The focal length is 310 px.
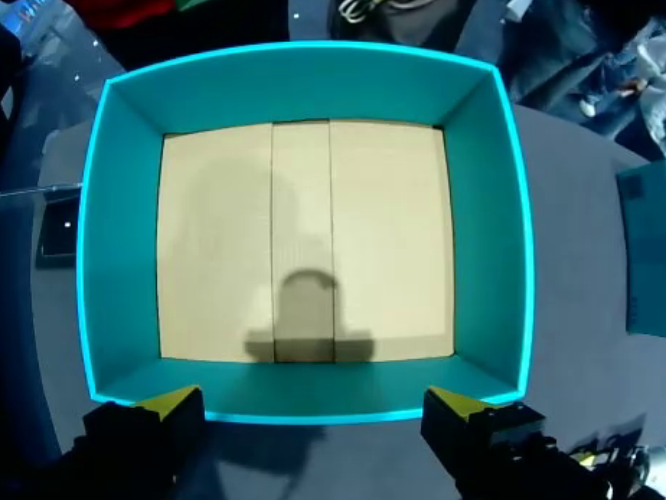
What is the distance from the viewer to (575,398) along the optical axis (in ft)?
1.12

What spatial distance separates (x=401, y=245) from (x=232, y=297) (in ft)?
0.65

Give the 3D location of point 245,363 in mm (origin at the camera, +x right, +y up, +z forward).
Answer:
(-97, -125, 312)

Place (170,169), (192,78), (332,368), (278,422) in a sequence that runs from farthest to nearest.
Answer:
(170,169), (332,368), (192,78), (278,422)

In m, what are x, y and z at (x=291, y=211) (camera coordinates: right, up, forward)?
(-0.045, 0.044, 0.336)

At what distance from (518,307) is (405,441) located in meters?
0.23

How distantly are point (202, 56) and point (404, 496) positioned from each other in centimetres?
56.1

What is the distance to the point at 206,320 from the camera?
32.1 cm

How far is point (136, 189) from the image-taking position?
277 millimetres

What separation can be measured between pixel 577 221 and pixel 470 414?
0.46 m

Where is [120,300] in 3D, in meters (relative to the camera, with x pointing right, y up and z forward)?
(-0.208, -0.044, 0.244)

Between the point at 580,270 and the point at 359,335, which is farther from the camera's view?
the point at 580,270

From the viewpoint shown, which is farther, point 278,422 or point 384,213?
point 384,213

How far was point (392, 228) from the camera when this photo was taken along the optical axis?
0.34 metres

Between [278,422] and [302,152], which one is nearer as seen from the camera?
[278,422]

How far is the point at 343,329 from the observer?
1.075 feet

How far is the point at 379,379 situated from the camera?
26.3cm

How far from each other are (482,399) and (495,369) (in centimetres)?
5.6

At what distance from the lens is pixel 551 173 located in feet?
1.21

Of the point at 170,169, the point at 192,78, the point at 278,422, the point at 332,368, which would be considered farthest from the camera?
the point at 170,169

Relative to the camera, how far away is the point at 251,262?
329mm

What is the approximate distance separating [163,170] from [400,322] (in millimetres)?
340

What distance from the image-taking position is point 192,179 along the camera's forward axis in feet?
1.09
